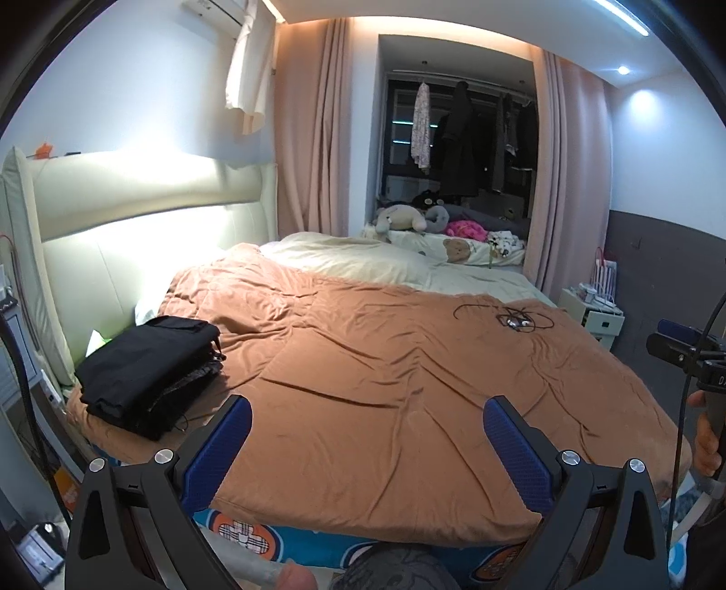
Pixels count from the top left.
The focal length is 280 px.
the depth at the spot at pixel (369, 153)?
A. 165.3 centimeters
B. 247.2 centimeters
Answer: A
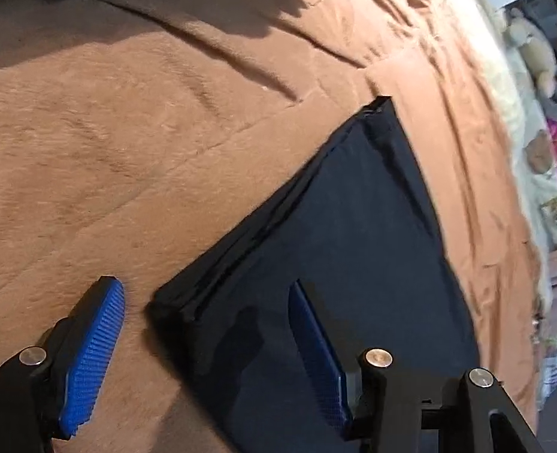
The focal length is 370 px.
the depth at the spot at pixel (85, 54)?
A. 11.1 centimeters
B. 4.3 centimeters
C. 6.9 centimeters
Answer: A
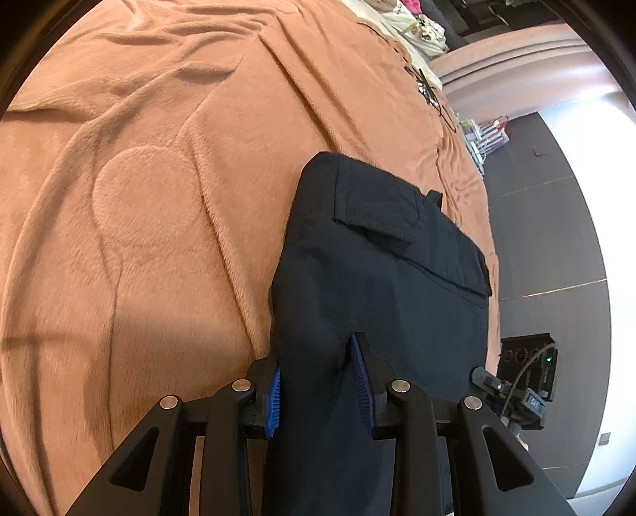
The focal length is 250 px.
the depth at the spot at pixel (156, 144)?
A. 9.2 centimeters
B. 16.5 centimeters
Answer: A
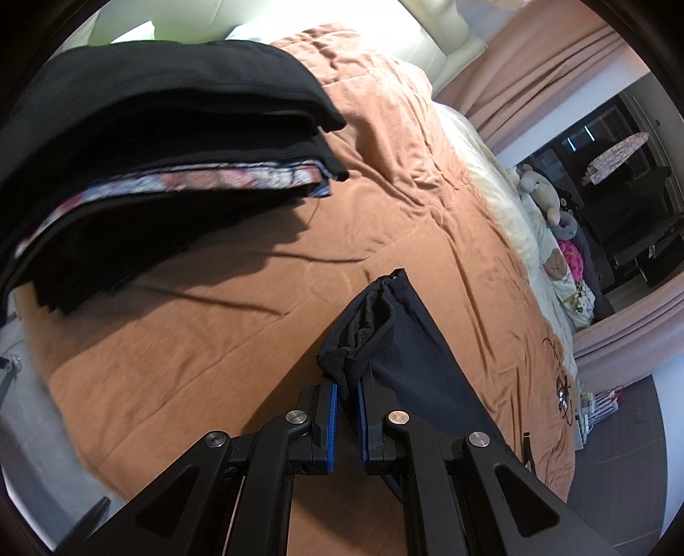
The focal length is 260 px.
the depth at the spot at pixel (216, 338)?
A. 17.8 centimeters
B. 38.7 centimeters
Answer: A
